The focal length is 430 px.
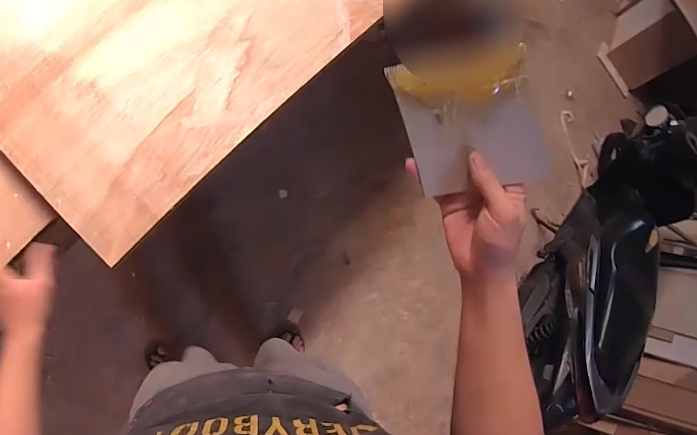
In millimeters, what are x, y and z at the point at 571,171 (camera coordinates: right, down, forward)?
(1249, -274, 2133)

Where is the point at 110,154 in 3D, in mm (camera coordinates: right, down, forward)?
(-354, -104, 578)

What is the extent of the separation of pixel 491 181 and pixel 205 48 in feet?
1.727

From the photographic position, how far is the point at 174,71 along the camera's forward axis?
642mm

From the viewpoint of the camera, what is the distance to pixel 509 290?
40.1 cm

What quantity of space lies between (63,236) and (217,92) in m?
0.475

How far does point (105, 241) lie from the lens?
1.820 ft

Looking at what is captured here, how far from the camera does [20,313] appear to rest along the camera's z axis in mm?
396

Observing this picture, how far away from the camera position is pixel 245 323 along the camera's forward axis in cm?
142.1

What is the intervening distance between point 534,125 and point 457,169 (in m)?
1.953

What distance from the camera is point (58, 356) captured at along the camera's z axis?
1.129 meters

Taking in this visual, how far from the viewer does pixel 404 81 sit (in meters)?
0.369

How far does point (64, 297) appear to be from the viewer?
117.0 centimetres

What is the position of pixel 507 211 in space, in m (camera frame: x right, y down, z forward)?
(0.145, -0.008, 0.370)

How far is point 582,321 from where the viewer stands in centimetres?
107.8
